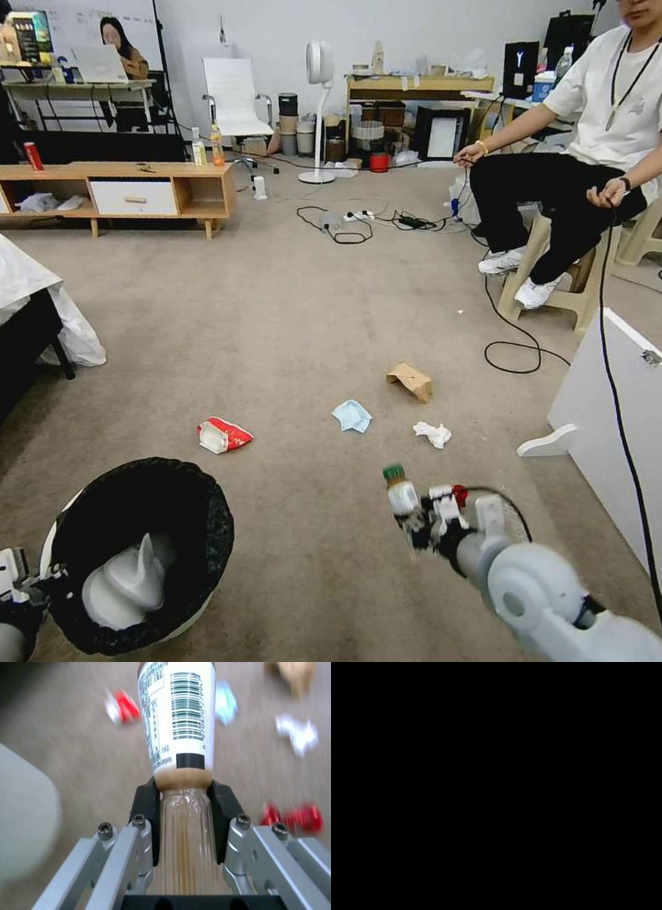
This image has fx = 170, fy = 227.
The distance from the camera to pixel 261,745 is 21.4 inches.
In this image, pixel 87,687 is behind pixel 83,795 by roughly 12.3 inches.
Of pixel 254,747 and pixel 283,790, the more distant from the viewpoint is pixel 254,747.
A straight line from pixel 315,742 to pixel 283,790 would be 6.6 inches long.
